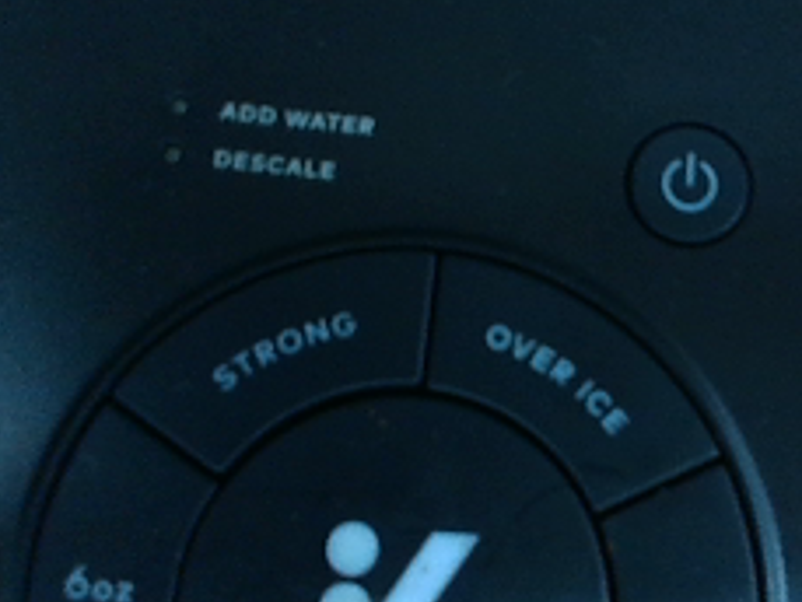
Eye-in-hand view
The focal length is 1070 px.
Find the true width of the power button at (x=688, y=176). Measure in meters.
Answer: ~0.011 meters
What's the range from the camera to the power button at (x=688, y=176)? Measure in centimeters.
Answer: ~10.5 centimeters
